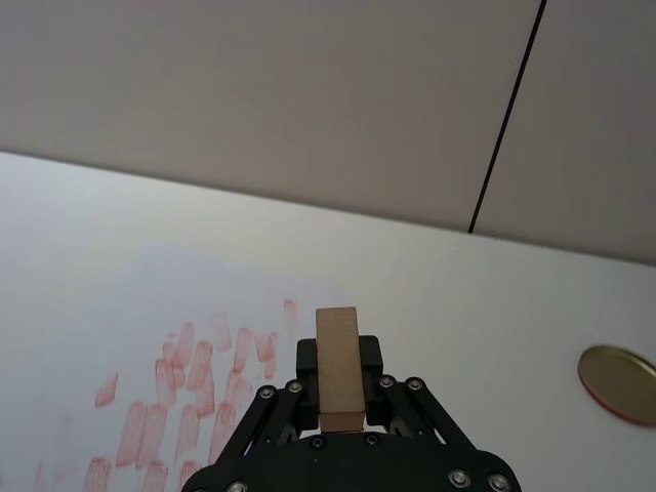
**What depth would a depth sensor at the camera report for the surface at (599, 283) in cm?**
Approximately 37.0 cm

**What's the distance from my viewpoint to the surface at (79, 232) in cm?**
Approximately 40.1 cm

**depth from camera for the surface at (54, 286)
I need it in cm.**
Approximately 34.8 cm

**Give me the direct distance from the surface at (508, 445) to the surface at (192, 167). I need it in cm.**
Approximately 41.5 cm

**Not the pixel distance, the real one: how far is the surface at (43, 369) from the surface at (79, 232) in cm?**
Approximately 15.6 cm

